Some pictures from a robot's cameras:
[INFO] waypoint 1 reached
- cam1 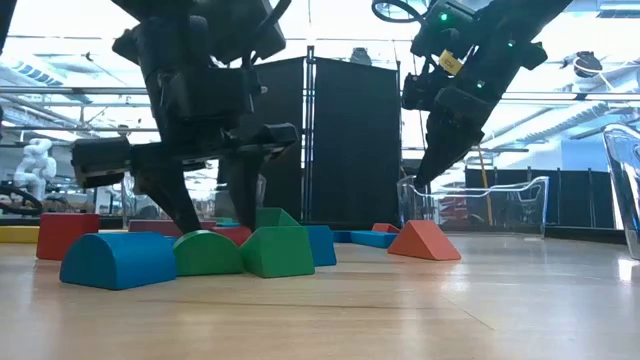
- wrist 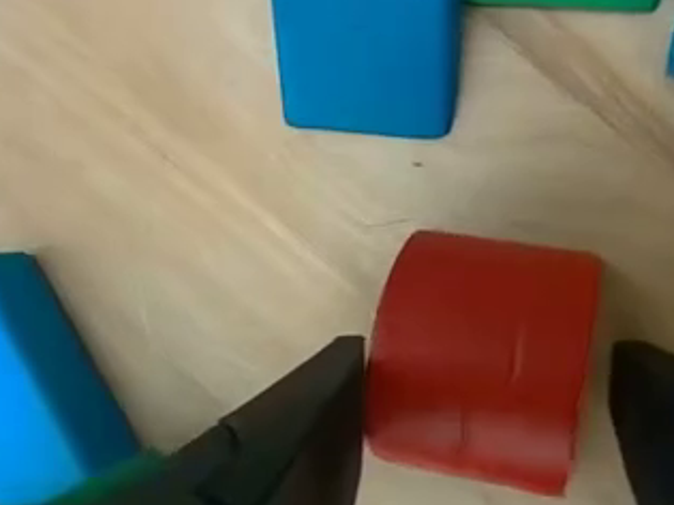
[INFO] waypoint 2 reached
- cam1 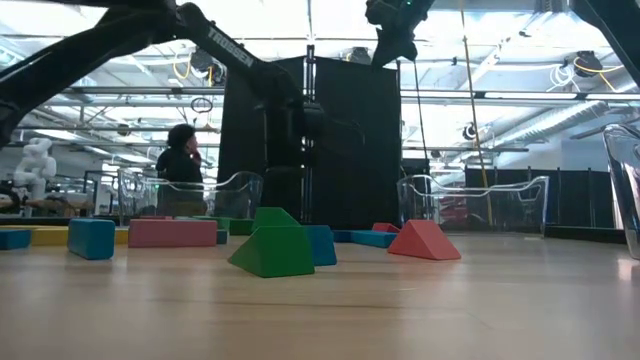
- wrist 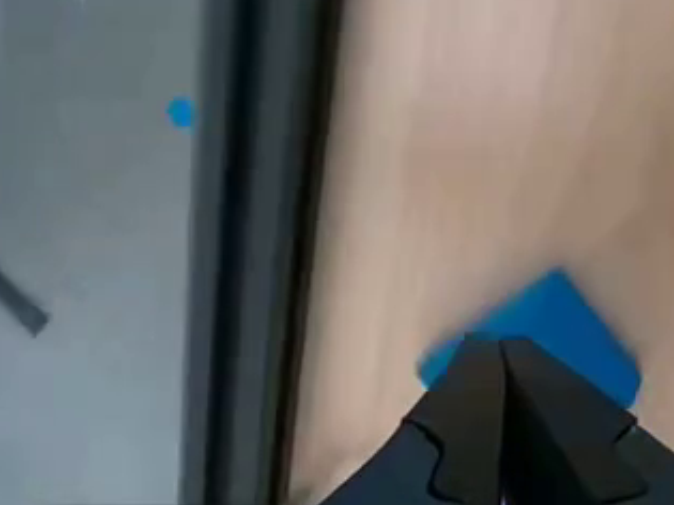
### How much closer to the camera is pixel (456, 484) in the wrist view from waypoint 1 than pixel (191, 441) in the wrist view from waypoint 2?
1.9 inches

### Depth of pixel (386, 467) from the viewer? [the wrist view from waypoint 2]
2.6 inches

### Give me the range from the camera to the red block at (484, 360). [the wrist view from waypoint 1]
3.6 inches

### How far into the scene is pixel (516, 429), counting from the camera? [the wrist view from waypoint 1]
3.5 inches

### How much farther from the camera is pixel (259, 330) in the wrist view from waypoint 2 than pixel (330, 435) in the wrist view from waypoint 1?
2.8 inches

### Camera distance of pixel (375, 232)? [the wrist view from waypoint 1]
4.6 inches

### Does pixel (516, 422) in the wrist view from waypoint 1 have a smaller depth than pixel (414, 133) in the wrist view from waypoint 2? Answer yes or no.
Yes

